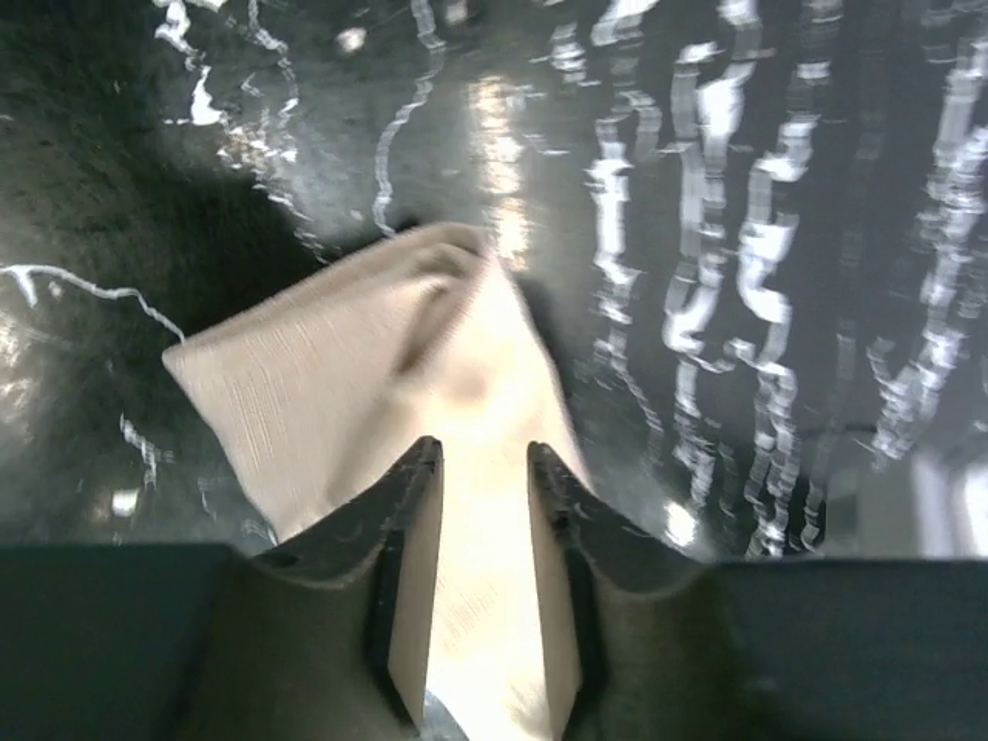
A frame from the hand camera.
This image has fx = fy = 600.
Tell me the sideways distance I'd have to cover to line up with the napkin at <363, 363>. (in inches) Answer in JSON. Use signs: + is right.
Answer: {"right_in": -1.2}
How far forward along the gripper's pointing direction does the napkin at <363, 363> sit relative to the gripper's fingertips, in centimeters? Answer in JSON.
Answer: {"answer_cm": 1.2}
